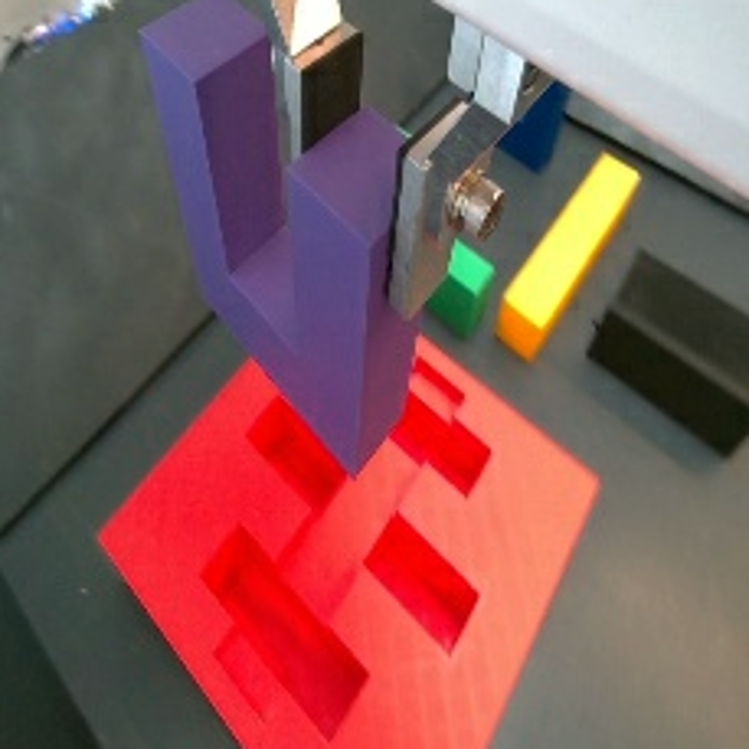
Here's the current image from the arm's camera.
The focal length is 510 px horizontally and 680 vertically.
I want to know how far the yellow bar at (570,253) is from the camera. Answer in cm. 45.1
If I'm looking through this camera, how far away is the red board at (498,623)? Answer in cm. 29.3
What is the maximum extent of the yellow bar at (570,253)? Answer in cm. 20.2
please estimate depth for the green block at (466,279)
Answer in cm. 42.8
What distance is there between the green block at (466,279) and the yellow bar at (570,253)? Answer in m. 0.104
